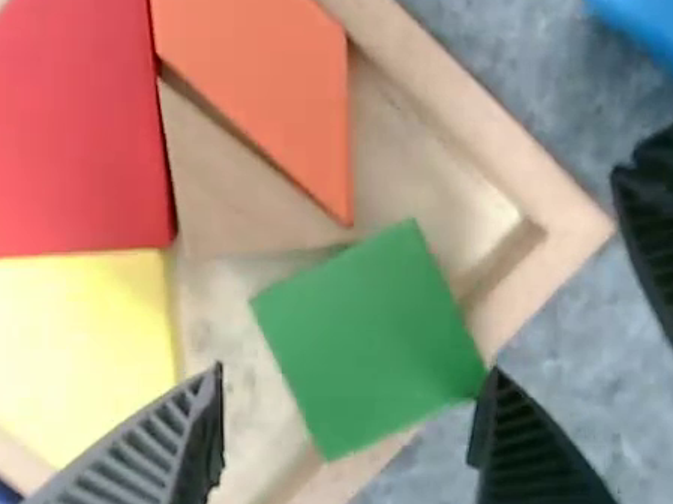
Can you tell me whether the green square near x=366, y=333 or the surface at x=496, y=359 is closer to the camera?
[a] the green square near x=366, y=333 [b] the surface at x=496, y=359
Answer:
a
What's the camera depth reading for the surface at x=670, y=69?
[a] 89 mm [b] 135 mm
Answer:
b
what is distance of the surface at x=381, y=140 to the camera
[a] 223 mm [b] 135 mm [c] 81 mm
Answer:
b
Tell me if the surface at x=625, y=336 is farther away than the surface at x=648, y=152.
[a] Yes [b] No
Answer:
a
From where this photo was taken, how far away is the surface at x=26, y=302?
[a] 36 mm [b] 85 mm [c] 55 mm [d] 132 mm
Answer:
d
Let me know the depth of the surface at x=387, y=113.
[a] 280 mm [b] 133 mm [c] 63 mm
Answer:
b
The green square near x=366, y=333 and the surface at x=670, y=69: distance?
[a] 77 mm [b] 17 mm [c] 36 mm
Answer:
a
